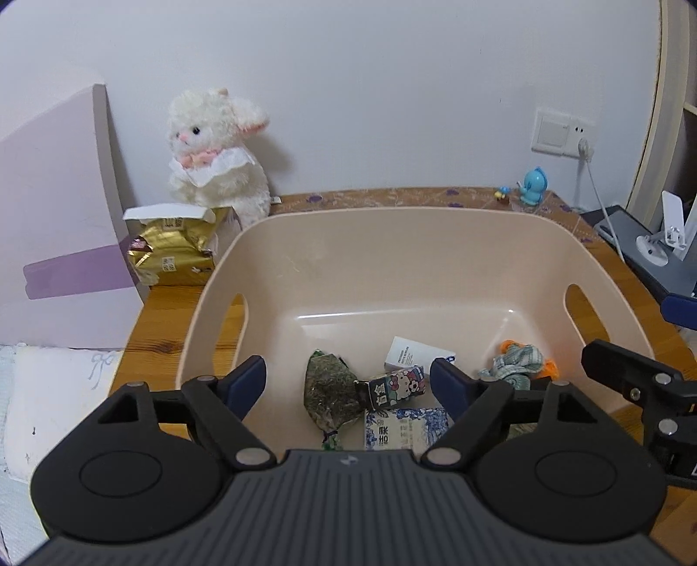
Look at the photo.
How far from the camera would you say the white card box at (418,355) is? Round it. Approximately 0.28 meters.
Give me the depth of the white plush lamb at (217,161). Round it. I'd estimate 0.39 meters.
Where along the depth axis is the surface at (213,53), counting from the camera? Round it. Estimated at 0.38 meters.
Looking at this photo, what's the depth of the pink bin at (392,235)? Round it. 0.29 meters, roughly.
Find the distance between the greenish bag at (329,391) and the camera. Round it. Somewhere near 0.25 meters.
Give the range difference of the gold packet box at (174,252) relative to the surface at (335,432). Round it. About 0.13 meters further away.
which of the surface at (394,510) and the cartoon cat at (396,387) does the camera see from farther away My answer is the cartoon cat at (396,387).
